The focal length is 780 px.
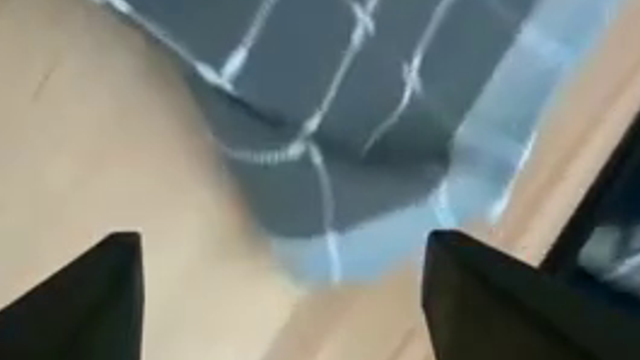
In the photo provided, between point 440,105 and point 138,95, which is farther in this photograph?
point 440,105

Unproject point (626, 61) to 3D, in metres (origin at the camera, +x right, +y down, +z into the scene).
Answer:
(0.103, -0.041, 0.286)

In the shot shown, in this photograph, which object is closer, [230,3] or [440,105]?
[230,3]

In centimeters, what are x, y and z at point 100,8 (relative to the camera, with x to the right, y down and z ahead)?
(-4.7, -3.7, 16.1)

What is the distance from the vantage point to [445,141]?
0.24 meters

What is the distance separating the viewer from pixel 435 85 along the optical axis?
232mm

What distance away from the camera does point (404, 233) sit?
0.809 feet

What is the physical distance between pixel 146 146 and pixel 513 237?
0.493 feet

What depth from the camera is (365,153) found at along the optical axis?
22.4cm

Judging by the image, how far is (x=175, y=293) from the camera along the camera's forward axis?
202mm

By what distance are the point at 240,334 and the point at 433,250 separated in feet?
0.42

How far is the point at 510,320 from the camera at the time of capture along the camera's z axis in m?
0.08

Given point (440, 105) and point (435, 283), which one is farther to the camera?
point (440, 105)

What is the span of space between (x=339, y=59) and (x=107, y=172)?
68mm

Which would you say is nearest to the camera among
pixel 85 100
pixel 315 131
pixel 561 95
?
pixel 85 100

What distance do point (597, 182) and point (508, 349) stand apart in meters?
0.23

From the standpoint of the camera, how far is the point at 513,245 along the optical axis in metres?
0.29

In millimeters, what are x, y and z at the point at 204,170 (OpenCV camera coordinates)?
(-29, -2, 193)

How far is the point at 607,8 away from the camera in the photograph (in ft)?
0.87

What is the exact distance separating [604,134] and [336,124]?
4.87 inches

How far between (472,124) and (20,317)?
19.2 cm

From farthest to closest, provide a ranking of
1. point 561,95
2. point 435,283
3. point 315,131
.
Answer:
point 561,95 > point 315,131 > point 435,283

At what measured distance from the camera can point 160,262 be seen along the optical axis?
7.70 inches
